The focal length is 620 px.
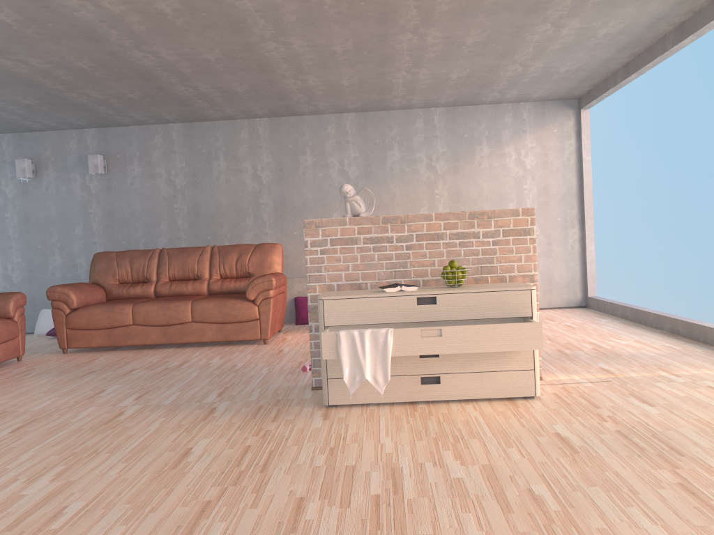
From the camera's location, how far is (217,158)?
747 centimetres

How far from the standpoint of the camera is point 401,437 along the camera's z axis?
2.80 meters

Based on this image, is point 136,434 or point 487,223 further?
point 487,223

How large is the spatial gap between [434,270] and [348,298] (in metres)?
0.68

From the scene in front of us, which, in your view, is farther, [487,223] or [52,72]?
[52,72]

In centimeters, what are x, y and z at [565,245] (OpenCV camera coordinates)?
(248, -26, 736)

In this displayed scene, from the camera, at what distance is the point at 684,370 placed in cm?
385

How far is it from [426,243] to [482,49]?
2291 mm

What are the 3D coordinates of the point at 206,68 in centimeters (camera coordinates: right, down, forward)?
(-130, -171, 532)

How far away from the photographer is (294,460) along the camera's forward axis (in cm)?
257

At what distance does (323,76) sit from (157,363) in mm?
2974

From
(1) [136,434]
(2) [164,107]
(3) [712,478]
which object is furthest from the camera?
(2) [164,107]

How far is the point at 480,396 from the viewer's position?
334cm

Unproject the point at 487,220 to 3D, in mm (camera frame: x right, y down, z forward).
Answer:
(791, -286, 3759)

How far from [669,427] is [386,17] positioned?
10.4 ft

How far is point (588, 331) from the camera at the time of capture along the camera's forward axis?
18.2 feet

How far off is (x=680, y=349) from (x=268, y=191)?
477 cm

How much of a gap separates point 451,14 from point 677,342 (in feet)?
9.91

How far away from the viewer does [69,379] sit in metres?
4.60

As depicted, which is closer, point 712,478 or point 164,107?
point 712,478

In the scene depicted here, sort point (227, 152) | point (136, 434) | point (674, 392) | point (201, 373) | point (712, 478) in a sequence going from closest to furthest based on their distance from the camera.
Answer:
1. point (712, 478)
2. point (136, 434)
3. point (674, 392)
4. point (201, 373)
5. point (227, 152)

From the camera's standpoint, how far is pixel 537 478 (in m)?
2.25

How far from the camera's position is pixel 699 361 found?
4.09 m
